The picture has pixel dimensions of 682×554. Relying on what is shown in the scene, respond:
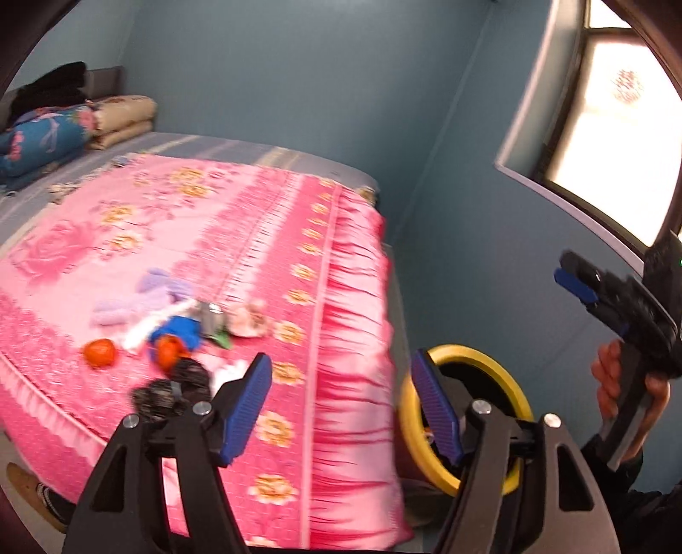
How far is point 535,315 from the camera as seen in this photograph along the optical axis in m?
0.509

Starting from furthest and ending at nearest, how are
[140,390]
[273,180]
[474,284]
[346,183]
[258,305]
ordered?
[346,183], [273,180], [474,284], [258,305], [140,390]

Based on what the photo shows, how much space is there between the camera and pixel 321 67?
46.84 inches

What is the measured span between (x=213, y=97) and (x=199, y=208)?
1364 millimetres

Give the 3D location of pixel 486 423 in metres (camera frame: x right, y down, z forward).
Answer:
(0.049, 0.045, 0.070)

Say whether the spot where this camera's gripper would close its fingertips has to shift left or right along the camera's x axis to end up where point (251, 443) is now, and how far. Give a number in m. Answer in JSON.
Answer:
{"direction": "left", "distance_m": 0.111}

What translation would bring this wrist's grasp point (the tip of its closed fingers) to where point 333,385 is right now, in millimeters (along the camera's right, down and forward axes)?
(-11, 109, 249)

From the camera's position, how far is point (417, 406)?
313 mm

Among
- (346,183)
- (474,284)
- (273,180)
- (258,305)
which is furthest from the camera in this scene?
(346,183)

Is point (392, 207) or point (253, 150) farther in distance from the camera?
point (392, 207)

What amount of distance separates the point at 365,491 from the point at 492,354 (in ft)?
1.759

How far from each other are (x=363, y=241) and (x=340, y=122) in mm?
1160

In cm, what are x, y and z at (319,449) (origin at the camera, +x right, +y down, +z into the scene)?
(-2.9, 20.6, 29.5)

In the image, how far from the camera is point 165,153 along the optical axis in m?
1.003

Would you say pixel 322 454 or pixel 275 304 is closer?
pixel 322 454

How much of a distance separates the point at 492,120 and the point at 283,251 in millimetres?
1058

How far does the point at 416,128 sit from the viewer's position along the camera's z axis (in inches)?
55.11

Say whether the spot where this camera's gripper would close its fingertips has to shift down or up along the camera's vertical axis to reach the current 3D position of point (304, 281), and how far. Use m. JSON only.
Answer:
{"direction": "up", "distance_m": 0.053}

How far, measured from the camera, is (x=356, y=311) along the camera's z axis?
0.525 meters

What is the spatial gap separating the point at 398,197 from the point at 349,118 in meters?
0.639

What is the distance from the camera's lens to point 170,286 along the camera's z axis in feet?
1.246

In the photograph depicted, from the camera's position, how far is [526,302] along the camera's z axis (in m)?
0.550

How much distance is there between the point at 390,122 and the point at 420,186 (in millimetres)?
473

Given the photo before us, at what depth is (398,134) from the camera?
1437 millimetres

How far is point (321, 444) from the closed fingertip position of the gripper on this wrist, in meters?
0.241

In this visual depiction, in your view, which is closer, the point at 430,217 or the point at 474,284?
the point at 474,284

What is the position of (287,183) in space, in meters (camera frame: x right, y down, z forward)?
(-0.194, -0.389, 0.889)
